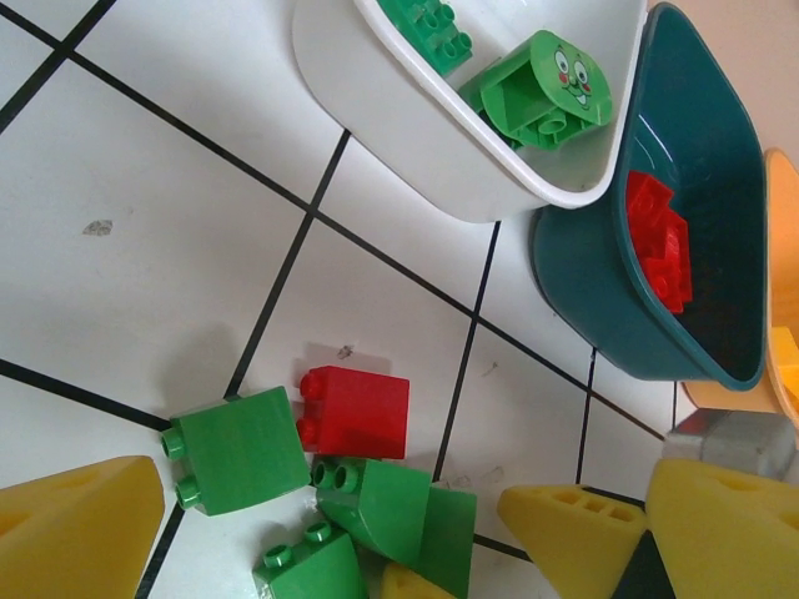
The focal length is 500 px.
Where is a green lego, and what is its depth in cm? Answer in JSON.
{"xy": [240, 449], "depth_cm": 14.7}
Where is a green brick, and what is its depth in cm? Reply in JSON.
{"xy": [317, 568], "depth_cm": 16.4}
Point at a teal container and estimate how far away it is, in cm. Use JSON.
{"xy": [689, 131], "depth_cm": 39.4}
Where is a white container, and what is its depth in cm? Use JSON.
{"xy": [365, 74], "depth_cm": 18.8}
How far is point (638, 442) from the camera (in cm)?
31.8
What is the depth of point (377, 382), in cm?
19.3
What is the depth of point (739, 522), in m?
0.070
